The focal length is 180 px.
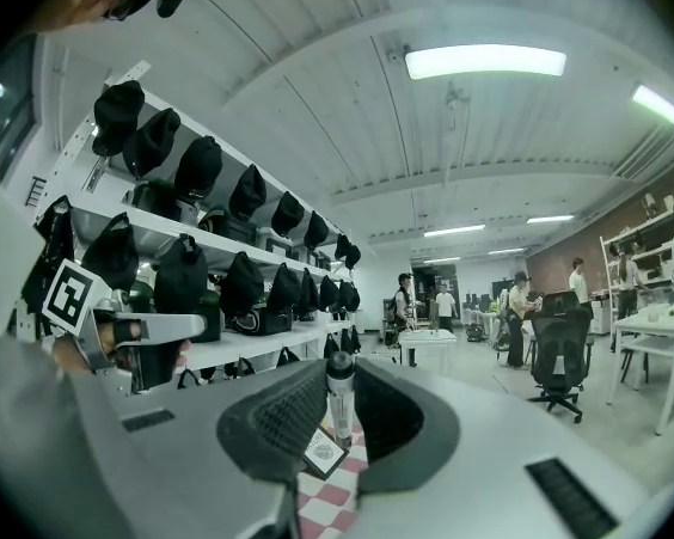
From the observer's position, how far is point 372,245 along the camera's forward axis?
433.3 cm

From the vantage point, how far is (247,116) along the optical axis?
1.297m

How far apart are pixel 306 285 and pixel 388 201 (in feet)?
8.052

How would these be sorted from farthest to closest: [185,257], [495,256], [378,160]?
[495,256] → [378,160] → [185,257]

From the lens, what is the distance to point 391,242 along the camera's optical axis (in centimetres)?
413.1

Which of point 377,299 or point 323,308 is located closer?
point 323,308

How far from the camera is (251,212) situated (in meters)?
0.711

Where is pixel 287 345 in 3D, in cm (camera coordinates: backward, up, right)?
(-85.6, -38.8, -25.3)

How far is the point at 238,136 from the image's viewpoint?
150.3 cm

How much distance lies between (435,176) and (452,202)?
3.198ft

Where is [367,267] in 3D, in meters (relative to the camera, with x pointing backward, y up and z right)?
(-4.664, 0.064, 0.798)

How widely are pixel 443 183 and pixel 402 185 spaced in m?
0.553

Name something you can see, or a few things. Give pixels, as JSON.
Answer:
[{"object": "whitish pen", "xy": [341, 406]}]

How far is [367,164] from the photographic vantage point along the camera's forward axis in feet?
6.763

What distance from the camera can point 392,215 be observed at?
333.3 centimetres

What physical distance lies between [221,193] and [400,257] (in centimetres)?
412.8

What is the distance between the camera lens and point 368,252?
15.160 ft

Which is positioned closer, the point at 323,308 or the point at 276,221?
the point at 276,221
